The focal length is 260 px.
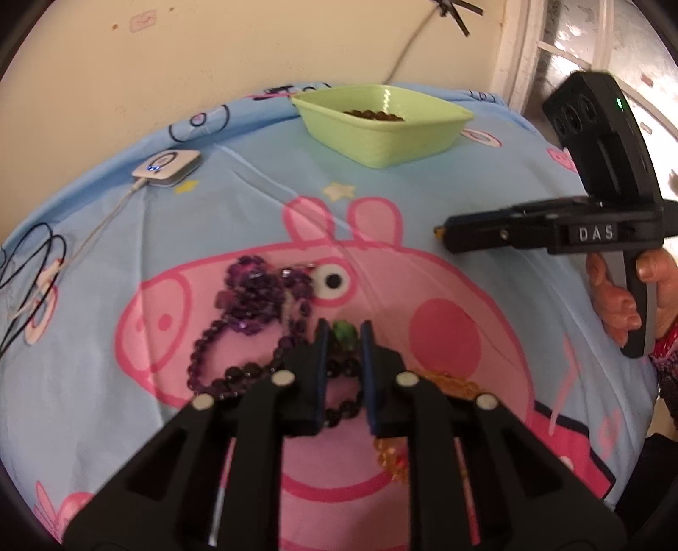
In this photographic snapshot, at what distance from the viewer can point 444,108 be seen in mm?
270

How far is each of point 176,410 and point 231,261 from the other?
9.9 cm

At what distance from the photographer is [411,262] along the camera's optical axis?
0.534 feet

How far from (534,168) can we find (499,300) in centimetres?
27.6

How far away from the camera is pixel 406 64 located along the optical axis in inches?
14.32

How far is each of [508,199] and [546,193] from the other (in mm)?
87

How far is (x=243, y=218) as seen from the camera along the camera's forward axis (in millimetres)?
187

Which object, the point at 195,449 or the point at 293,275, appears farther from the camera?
the point at 293,275

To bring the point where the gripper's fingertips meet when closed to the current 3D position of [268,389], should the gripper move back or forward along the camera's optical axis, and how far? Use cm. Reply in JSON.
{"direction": "back", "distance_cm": 5.9}

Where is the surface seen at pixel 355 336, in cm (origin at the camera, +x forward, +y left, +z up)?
(12.5, -0.6, -3.3)

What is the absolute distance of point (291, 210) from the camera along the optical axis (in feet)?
0.628

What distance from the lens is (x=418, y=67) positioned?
379mm

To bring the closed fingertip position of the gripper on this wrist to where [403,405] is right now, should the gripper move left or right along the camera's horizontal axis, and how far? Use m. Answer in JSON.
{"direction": "right", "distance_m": 0.019}

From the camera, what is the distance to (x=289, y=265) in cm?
16.0

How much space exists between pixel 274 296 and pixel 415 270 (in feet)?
0.284

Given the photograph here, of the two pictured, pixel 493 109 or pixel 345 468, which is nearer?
pixel 345 468

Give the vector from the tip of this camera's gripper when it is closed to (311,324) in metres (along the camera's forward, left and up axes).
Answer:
(0.004, 0.016, 0.006)

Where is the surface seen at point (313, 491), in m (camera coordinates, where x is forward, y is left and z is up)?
(0.082, 0.012, -0.096)

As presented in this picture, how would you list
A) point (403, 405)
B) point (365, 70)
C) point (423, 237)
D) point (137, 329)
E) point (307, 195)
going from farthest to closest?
point (365, 70), point (307, 195), point (423, 237), point (137, 329), point (403, 405)

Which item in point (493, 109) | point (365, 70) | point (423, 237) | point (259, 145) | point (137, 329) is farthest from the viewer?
point (493, 109)

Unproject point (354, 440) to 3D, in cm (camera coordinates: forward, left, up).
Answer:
(9.9, -0.6, -7.6)

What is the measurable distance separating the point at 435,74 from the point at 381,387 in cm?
57.7

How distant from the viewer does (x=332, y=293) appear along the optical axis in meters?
0.148

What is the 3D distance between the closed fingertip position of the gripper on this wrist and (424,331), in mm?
45

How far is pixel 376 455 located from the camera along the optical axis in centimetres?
9.4

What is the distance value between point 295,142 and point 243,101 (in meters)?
0.102

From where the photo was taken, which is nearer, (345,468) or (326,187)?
(345,468)
